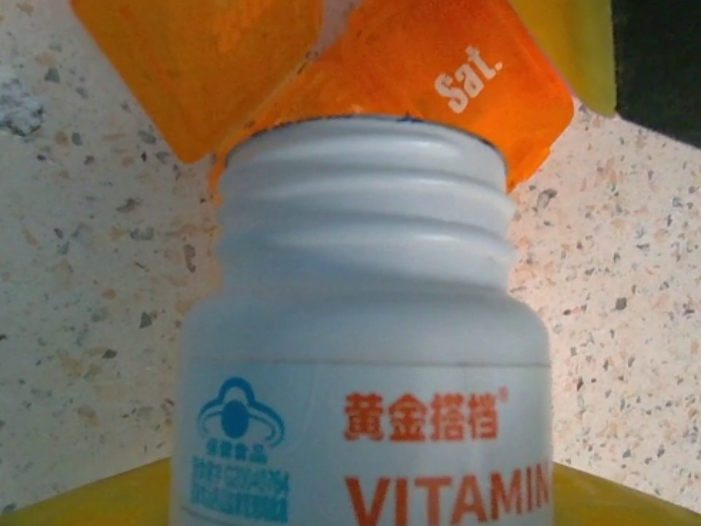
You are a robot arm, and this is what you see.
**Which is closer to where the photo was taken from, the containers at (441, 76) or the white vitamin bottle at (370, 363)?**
white vitamin bottle

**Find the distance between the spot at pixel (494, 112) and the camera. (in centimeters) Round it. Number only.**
9

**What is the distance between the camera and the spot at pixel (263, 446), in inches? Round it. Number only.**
2

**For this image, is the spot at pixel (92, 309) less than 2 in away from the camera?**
No

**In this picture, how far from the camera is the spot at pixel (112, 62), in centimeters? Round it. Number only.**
9

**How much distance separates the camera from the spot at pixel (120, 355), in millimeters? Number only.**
100

